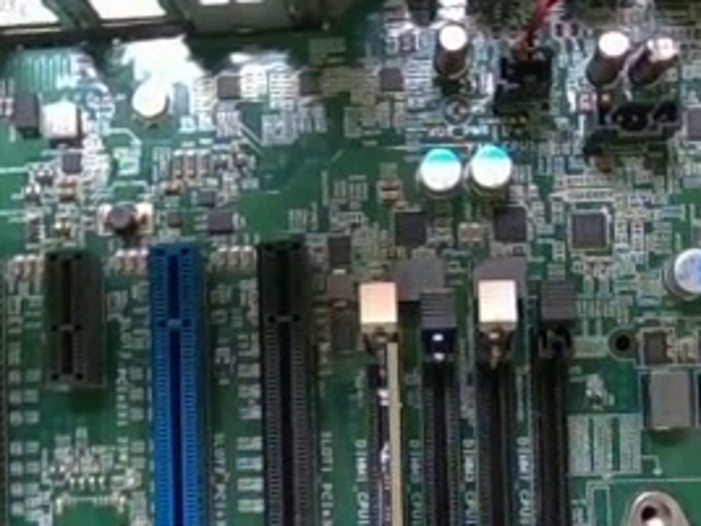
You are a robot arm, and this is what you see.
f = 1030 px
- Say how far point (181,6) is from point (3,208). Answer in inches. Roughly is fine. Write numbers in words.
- two inches
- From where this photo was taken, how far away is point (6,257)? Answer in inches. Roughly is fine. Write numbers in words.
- eight inches
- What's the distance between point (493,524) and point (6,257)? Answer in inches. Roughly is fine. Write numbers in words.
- four inches
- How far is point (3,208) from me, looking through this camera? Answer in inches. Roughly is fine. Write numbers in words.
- eight inches
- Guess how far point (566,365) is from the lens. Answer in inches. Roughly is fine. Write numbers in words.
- eight inches
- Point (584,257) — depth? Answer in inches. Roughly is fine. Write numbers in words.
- eight inches
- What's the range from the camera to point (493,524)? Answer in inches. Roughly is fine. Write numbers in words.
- seven inches
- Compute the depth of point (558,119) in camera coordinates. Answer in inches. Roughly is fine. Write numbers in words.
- eight inches
